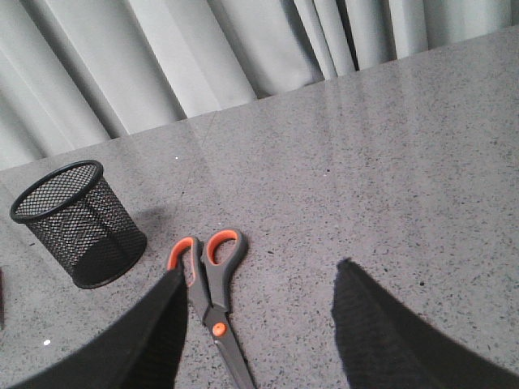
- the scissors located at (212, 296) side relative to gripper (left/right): Left.
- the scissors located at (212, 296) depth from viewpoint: 31.7 centimetres.
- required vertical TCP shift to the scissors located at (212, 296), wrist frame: 12.2 centimetres down.
